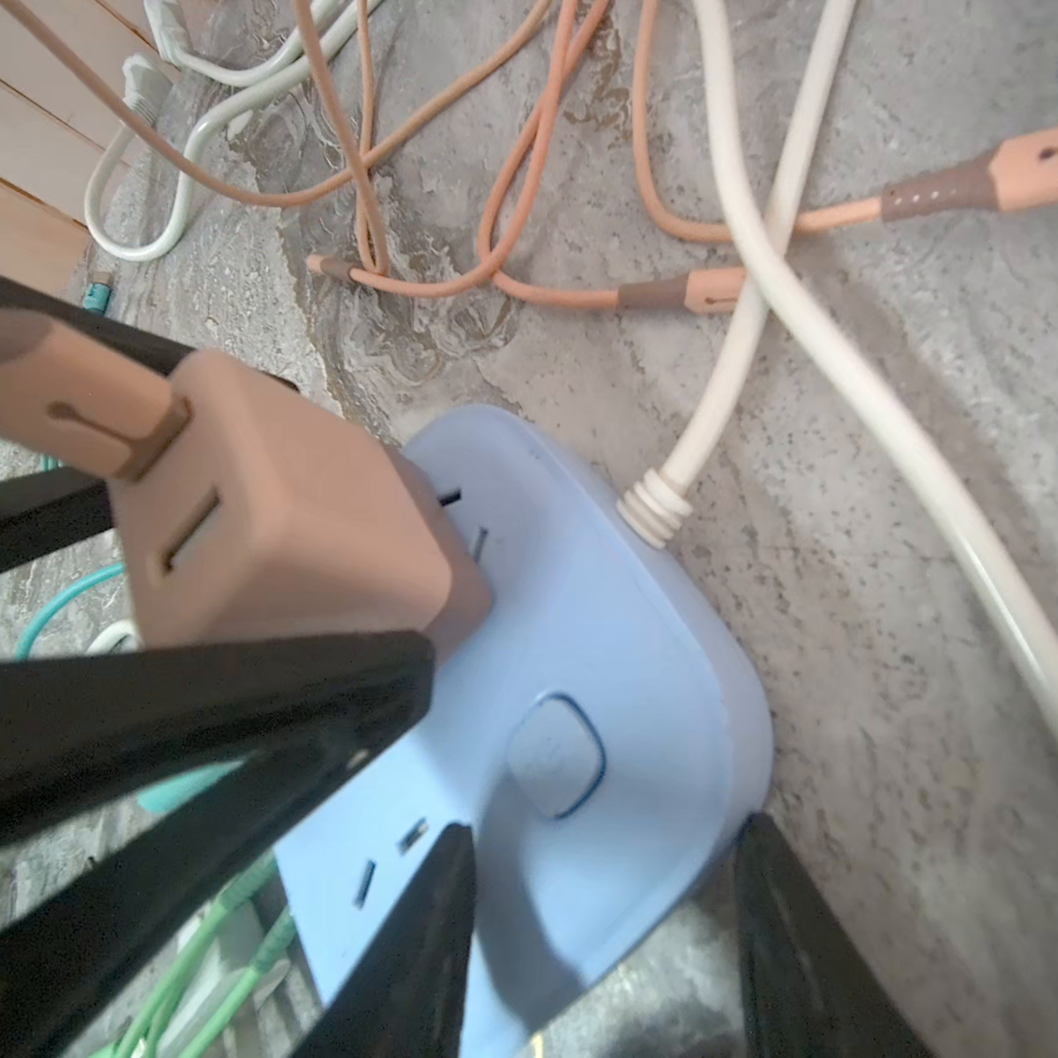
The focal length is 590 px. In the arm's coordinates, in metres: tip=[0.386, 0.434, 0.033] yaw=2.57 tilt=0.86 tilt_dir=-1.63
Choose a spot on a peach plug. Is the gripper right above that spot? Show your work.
Peach plug: pixel (280, 512)
Where the gripper would land: (584, 855)
Gap right in the image ≈ -0.013 m
Gap up in the image ≈ 0.043 m
Image right, in the arm's axes = (cos(yaw), sin(yaw)) = (cos(2.57), sin(2.57)) = (-0.841, 0.541)
Image up, in the arm's axes = (-sin(yaw), cos(yaw)) = (-0.541, -0.841)
Move = gap right × image right + gap up × image up = -0.013 × (-0.841, 0.541) + 0.043 × (-0.541, -0.841) = (-0.012, -0.043) m
Goal = tip + move = (0.386, 0.434) + (-0.012, -0.043) = (0.374, 0.391) m
Distance to move = √((-0.012)² + (-0.043)²) = 0.045 m
Lined up (within 0.02 m)? 0.045 ≥ 0.02, so no
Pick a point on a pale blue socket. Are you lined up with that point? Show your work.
Pale blue socket: pixel (591, 659)
Where the gripper would land: (584, 855)
Gap right in the image ≈ 0.005 m
Gap up in the image ≈ 0.028 m
Image right, in the arm's axes = (cos(yaw), sin(yaw)) = (cos(2.57), sin(2.57)) = (-0.841, 0.541)
Image up, in the arm's axes = (-sin(yaw), cos(yaw)) = (-0.541, -0.841)
Move = gap right × image right + gap up × image up = 0.005 × (-0.841, 0.541) + 0.028 × (-0.541, -0.841) = (-0.019, -0.021) m
Goal = tip + move = (0.386, 0.434) + (-0.019, -0.021) = (0.367, 0.413) m
Distance to move = √((-0.019)² + (-0.021)²) = 0.028 m
Lined up (within 0.02 m)? 0.028 ≥ 0.02, so no
